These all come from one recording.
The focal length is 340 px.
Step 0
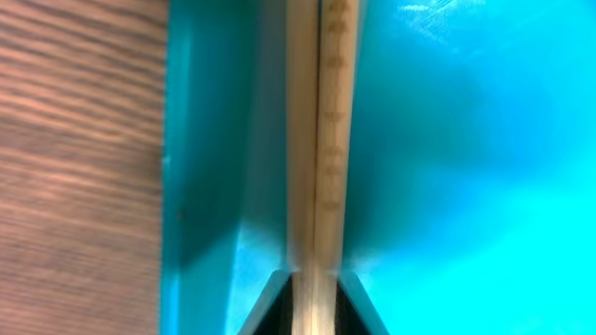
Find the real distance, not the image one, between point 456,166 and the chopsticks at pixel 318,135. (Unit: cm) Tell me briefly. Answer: About 3.7cm, straight-line.
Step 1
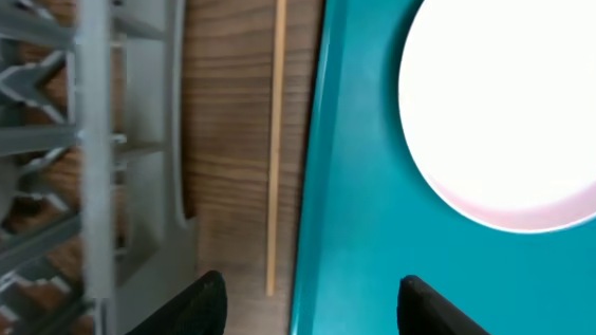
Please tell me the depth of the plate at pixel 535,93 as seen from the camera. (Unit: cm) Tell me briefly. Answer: Roughly 22.0cm from the viewpoint.
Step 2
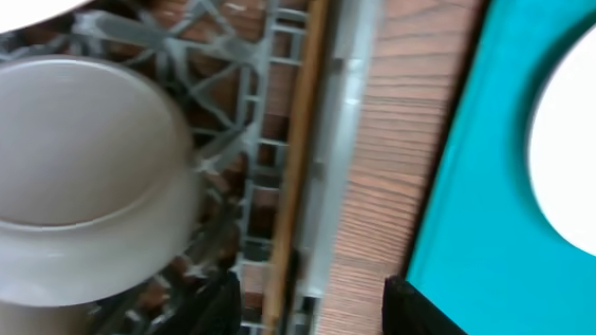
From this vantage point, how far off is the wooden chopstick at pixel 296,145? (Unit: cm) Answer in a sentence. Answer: That's 23.0cm.
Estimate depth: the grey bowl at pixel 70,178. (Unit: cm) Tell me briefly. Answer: About 13.7cm.
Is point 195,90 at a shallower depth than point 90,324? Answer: no
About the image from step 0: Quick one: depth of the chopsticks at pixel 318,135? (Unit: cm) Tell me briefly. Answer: Around 8.7cm.
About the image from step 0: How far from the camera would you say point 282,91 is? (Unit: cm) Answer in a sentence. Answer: That's 8.4cm.
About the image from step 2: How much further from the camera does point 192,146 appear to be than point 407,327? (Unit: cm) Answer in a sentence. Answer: My estimate is 9.5cm.
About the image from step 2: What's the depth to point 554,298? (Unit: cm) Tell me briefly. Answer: Somewhere near 27.3cm.
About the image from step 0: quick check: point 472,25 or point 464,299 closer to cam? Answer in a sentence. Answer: The nearer one is point 472,25.
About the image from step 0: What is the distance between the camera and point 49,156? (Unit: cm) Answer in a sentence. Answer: That's 9.9cm.
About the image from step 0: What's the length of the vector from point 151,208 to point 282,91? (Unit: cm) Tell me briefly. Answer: Straight line: 5.4cm.
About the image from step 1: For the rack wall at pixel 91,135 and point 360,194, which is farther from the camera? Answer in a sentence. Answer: Point 360,194, it's more distant.
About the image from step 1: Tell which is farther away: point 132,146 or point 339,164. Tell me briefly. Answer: Point 339,164.
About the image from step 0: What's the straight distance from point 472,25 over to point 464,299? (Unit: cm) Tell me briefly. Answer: Roughly 7.9cm in a straight line.
